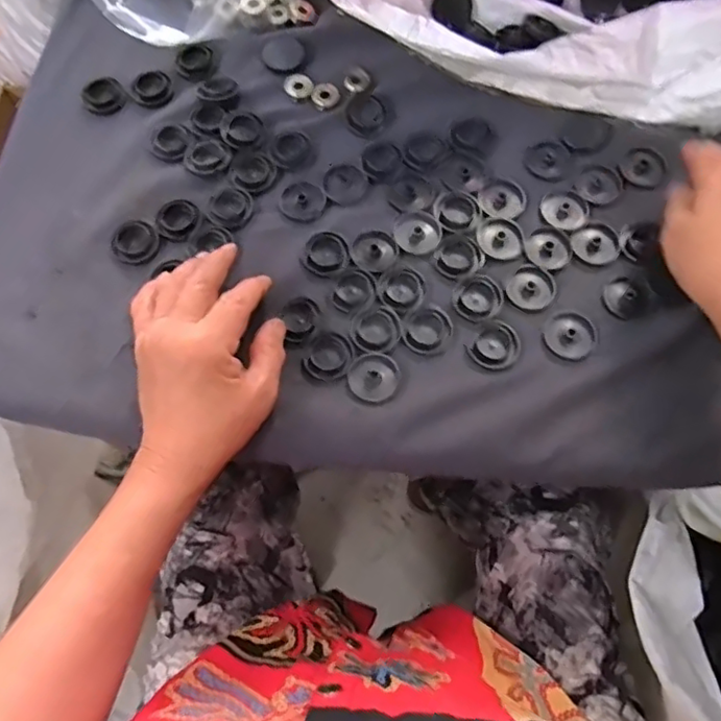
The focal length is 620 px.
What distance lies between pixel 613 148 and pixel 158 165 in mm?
344

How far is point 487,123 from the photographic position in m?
0.482

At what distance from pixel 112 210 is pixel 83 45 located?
17.2 centimetres

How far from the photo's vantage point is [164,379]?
1.182 ft

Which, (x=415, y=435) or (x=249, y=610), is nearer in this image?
(x=415, y=435)

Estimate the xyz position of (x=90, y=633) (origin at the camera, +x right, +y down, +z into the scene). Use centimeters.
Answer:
(-14.5, 14.7, 33.3)

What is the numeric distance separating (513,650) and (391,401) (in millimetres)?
207

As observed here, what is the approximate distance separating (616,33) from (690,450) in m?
0.313

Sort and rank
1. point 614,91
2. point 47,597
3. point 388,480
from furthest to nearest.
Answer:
point 388,480 → point 614,91 → point 47,597

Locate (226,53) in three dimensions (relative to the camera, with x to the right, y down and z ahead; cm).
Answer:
(-10.9, -25.0, 51.4)

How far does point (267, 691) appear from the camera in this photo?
1.242 feet

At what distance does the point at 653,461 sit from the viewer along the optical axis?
392mm

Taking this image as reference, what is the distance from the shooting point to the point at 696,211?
344mm

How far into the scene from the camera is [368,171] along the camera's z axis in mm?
470

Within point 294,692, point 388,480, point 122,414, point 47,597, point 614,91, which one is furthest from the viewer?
point 388,480

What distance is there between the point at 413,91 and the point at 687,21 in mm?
206

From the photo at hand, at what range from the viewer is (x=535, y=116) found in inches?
18.97

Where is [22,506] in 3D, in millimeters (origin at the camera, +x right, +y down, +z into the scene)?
(-260, 113, 480)

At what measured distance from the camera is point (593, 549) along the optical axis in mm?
444

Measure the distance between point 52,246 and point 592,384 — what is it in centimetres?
38.1

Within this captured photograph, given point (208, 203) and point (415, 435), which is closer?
point (415, 435)

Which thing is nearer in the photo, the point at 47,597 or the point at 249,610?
the point at 47,597

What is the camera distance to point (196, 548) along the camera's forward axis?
0.456 meters
